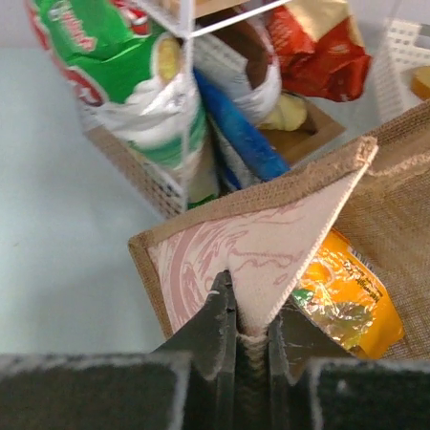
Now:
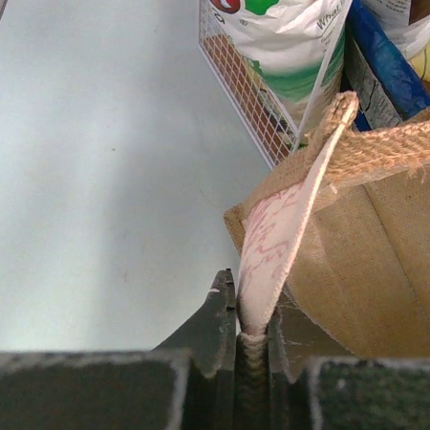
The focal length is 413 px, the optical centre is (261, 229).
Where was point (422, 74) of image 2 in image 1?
[282, 125]
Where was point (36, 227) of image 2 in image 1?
out of view
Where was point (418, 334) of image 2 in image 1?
hidden
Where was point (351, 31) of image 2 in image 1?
[204, 103]
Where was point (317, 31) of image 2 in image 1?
[175, 108]
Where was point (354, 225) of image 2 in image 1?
hidden
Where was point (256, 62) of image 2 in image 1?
[131, 141]
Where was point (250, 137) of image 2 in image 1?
[146, 206]
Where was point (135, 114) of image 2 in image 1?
[34, 209]
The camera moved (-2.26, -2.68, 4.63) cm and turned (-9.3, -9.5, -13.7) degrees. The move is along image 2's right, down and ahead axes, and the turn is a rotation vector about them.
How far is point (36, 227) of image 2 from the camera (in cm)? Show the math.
In image 1: out of view, so can't triangulate
Estimated depth ≈ 36.1 cm
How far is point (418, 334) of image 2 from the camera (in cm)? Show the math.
In image 1: hidden, so can't triangulate
Estimated depth ≈ 34.3 cm
